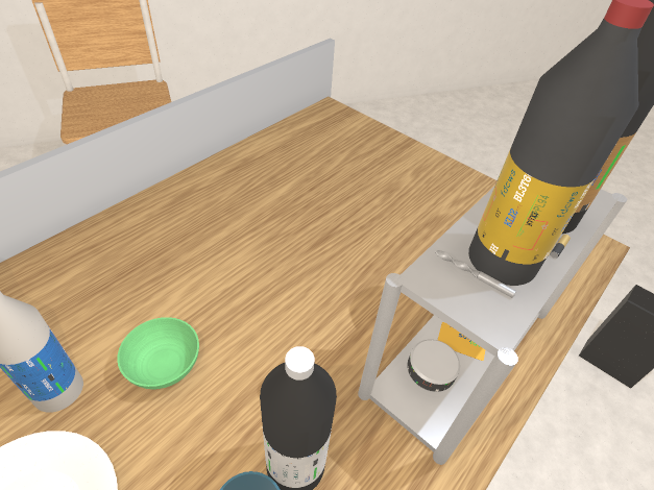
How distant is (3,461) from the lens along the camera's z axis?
25.91 inches

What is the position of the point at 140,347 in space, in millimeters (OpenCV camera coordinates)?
(-322, 178, 794)

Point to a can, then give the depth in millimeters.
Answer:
(433, 365), 773 millimeters

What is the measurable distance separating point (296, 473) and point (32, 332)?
396 millimetres

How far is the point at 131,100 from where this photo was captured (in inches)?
78.54

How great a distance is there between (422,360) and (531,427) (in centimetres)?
104.8

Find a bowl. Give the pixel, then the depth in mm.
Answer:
(159, 352), 805 mm

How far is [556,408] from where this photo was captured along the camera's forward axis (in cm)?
162.7

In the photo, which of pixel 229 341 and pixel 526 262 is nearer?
pixel 526 262

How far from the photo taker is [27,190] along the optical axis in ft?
2.92

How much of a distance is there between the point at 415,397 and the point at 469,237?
307 millimetres

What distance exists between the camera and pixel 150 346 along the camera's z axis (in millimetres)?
805

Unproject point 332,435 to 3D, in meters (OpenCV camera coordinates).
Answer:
(0.008, 0.302, 0.729)

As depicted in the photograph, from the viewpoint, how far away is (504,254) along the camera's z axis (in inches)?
21.12

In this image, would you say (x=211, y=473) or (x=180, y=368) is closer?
(x=211, y=473)

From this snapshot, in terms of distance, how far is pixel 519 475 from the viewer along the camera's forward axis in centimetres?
146.1

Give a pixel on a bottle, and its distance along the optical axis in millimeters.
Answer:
(297,421), 493 millimeters

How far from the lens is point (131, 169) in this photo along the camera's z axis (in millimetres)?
1049

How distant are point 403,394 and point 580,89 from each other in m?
0.54
